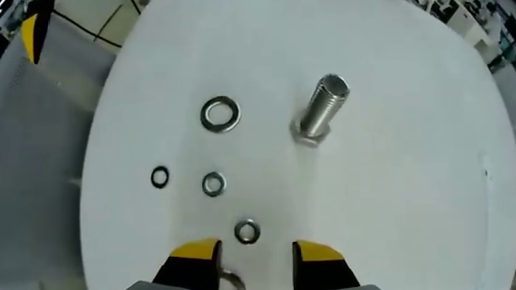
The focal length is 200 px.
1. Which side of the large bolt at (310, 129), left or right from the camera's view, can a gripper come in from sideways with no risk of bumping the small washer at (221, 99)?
right
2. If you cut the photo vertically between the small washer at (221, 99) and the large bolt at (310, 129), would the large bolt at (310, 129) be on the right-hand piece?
yes
